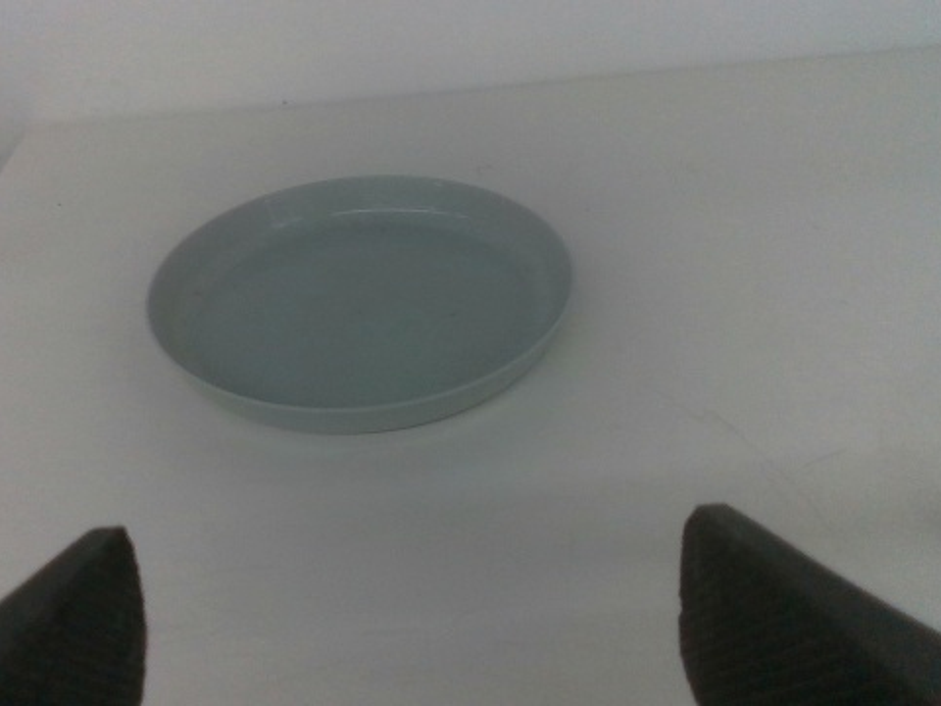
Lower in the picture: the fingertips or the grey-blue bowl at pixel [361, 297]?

The fingertips are lower in the picture.

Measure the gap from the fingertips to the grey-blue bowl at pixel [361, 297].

Around 29.5 cm, I'd say.

